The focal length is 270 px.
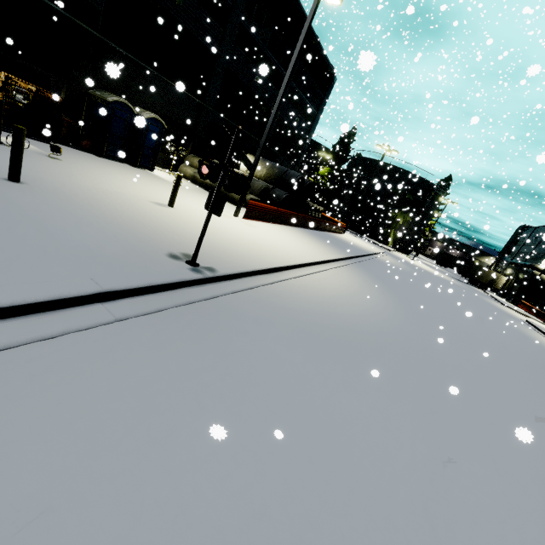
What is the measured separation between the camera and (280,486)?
2605mm

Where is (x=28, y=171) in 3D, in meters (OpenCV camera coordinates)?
(-6.66, -2.75, 7.44)

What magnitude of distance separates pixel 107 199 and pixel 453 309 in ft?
60.5

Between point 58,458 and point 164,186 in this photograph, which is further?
point 164,186

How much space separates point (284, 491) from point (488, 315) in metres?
24.5

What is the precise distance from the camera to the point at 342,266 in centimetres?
1444

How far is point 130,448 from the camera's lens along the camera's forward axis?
2.38m

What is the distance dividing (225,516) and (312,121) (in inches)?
1390

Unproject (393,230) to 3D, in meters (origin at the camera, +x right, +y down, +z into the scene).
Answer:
(20.87, -7.25, 46.88)

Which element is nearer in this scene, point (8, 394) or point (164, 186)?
point (8, 394)

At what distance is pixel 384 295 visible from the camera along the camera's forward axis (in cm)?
1230

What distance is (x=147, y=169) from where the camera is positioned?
15.9 meters

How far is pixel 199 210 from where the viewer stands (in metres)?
11.1

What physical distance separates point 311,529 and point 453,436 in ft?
11.3

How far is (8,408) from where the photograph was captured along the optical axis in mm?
2279

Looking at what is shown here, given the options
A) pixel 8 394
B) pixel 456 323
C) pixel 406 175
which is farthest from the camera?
pixel 406 175

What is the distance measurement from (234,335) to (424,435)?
11.0ft

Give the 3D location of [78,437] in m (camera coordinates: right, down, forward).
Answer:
(-1.63, 1.39, 2.29)

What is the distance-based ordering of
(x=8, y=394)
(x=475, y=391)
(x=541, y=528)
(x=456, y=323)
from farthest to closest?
(x=456, y=323) > (x=475, y=391) > (x=541, y=528) > (x=8, y=394)

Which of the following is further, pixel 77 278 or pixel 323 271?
pixel 323 271

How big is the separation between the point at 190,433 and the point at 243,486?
0.71 m

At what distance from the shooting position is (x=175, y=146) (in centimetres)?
1912

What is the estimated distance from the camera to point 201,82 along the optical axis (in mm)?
18156
